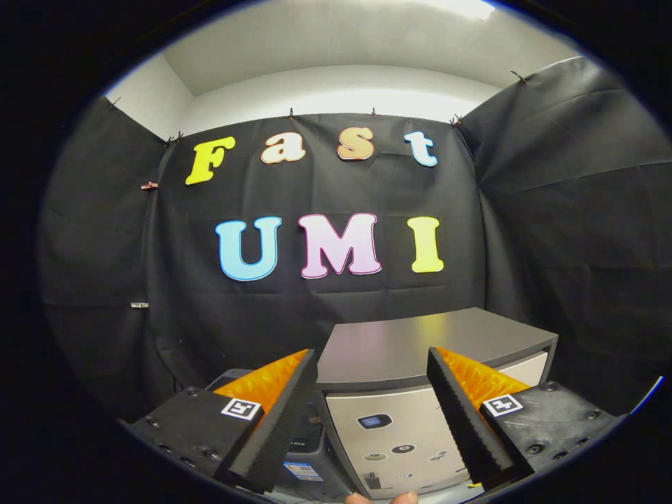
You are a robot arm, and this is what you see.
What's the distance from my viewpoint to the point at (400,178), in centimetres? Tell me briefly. The distance between the lens and the point at (400,178) is 103.8 centimetres.
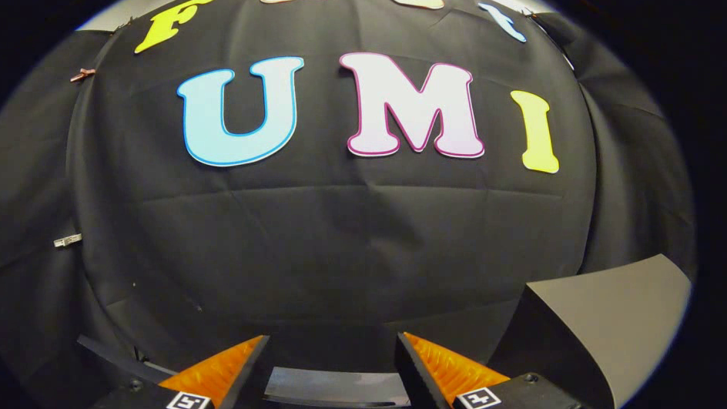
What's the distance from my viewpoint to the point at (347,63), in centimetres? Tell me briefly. The distance between the lens and the point at (347,63) is 50.7 centimetres.
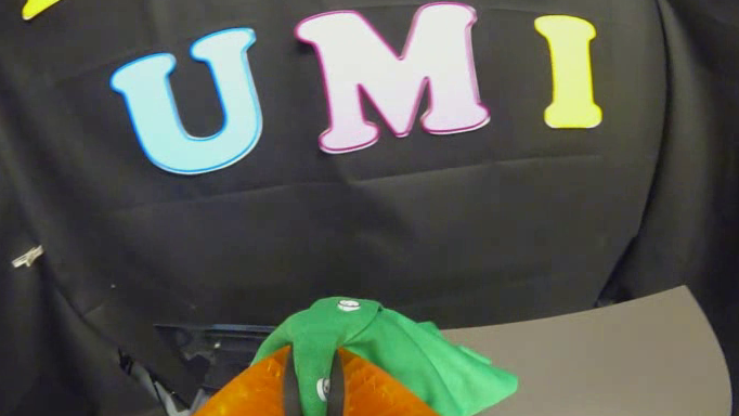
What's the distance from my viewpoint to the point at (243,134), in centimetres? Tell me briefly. The distance between the lens and the point at (243,134) is 64.5 centimetres.
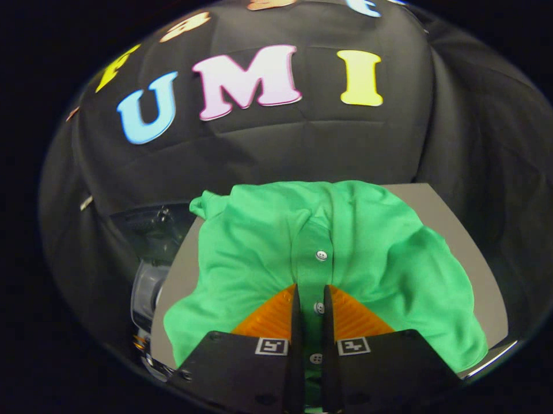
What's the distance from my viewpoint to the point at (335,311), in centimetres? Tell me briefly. The distance between the lens and the point at (335,311) is 9.6 centimetres.
